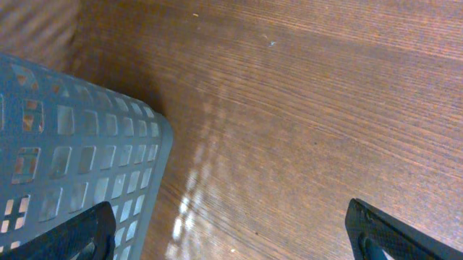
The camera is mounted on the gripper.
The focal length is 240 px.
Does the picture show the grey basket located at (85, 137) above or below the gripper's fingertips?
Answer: Above.
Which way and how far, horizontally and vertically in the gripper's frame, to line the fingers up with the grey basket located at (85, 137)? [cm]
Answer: Left 12.4 cm, down 2.1 cm.
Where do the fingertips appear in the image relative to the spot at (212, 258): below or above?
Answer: Above.
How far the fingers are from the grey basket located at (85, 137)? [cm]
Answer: 16.4 cm.
